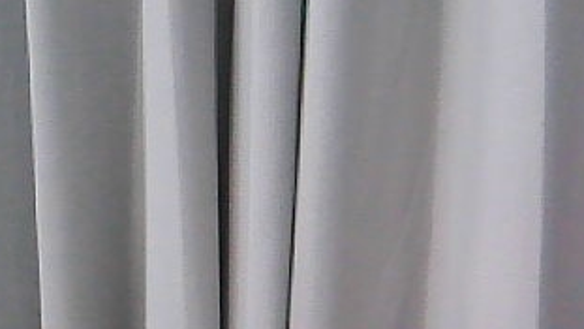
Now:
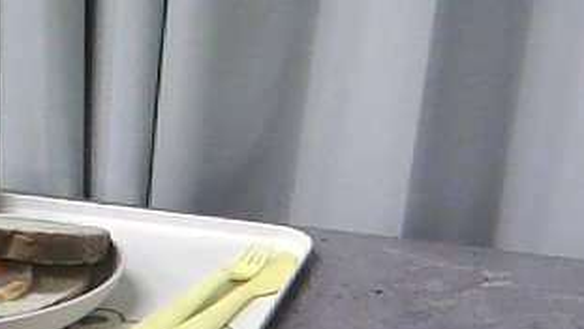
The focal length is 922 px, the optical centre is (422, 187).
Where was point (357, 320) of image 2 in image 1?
out of view
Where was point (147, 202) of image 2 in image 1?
out of view
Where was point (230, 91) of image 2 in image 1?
out of view
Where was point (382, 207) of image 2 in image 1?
out of view
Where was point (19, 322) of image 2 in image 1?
out of view
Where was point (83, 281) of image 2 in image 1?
out of view
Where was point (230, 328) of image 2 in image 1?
out of view
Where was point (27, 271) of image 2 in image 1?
out of view
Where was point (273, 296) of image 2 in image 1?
out of view
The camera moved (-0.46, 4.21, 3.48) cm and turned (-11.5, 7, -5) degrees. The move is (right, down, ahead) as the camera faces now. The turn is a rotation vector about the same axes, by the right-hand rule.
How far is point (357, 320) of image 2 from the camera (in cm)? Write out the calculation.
Match in image 1: out of view, so can't triangulate
Depth by eye ~ 61.2 cm
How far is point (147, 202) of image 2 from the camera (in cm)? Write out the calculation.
Match in image 1: out of view, so can't triangulate
Depth by eye ~ 80.2 cm
